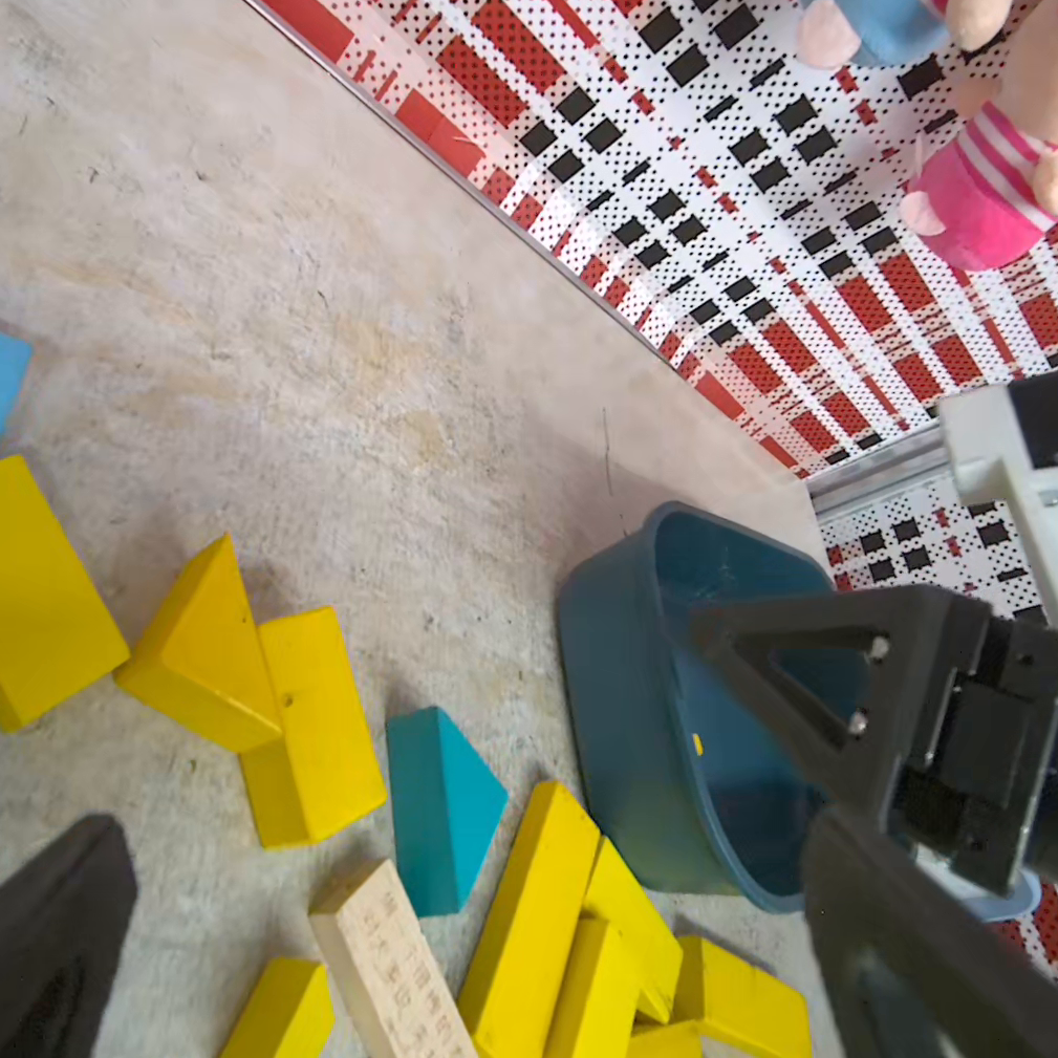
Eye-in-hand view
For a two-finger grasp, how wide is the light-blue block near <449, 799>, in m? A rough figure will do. Close to 0.04 meters.
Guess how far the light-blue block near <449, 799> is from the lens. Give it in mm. Looks like 229 millimeters.
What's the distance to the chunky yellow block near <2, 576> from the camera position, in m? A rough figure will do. Somewhere near 0.18 meters.
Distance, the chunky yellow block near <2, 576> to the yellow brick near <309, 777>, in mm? About 95 millimeters, straight-line.
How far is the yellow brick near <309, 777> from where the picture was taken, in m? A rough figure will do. It's about 0.20 meters away.
